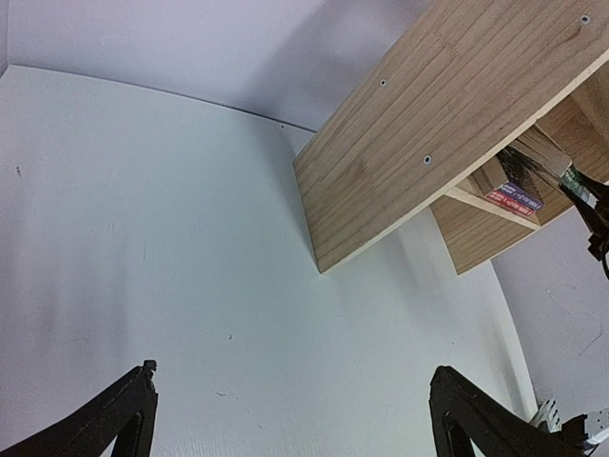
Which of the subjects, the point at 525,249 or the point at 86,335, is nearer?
the point at 86,335

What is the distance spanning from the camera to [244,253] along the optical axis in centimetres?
38.8

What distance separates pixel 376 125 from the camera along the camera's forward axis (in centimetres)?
37.5

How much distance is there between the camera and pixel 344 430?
32.7 centimetres

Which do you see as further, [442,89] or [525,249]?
[525,249]

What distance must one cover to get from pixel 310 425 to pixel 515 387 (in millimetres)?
575

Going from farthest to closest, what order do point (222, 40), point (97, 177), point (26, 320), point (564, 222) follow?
point (564, 222), point (222, 40), point (97, 177), point (26, 320)

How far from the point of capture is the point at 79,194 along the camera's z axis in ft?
0.999

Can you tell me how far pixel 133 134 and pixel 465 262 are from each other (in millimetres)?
664

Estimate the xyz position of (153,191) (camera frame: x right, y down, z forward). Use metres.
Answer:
(-0.170, -0.037, 0.362)

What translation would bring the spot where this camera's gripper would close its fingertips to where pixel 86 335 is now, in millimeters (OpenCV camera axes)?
(-192, 50, 150)

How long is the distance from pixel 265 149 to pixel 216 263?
0.739 ft

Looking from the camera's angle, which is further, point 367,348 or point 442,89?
point 367,348

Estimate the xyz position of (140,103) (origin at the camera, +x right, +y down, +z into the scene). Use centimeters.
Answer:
(-22.9, -17.6, 41.8)

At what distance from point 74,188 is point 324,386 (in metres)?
0.365

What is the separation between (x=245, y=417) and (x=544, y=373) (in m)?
0.833

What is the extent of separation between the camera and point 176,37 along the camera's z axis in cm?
40.2

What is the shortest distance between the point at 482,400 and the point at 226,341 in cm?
28.9

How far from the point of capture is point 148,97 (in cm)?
43.3

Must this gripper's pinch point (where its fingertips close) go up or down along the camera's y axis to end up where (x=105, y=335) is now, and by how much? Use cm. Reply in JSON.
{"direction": "down", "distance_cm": 5.2}

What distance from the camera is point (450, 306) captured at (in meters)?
0.570

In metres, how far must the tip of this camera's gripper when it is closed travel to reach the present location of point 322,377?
0.291

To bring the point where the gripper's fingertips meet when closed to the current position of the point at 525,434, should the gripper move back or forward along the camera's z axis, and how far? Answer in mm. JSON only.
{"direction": "back", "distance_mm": 43}

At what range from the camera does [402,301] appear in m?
0.500

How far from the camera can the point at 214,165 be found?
17.17 inches

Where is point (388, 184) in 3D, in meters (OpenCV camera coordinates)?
(0.103, -0.043, 0.350)

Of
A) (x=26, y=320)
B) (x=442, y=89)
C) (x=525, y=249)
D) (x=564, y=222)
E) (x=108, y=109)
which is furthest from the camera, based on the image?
(x=525, y=249)
